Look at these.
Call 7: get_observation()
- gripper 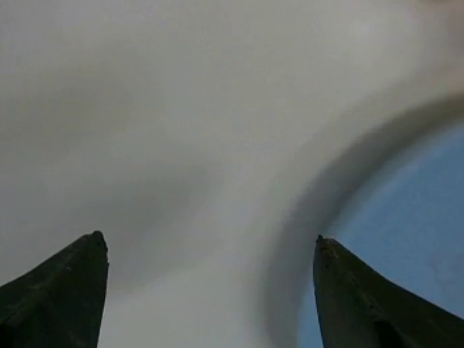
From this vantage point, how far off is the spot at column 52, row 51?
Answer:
177 mm
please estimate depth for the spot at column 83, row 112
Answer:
190 mm
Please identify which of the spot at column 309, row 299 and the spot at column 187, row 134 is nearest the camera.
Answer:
The spot at column 187, row 134
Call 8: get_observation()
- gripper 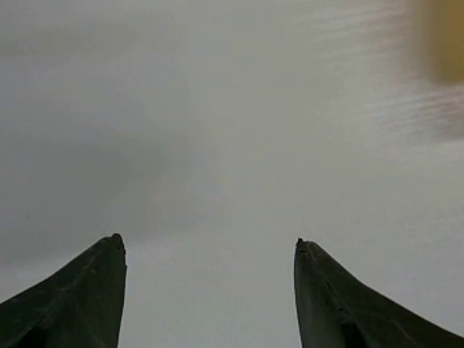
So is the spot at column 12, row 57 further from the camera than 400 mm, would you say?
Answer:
Nope
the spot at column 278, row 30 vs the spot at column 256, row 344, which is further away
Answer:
The spot at column 256, row 344
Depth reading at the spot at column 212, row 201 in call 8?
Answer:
252 mm
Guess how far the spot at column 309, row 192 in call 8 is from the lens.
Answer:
253 mm
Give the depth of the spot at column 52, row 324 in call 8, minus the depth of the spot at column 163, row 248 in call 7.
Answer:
-139 mm
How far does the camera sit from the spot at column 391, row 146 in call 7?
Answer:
224 mm
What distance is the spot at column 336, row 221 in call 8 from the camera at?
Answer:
262 mm
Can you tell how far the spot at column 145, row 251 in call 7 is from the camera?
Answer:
224 mm
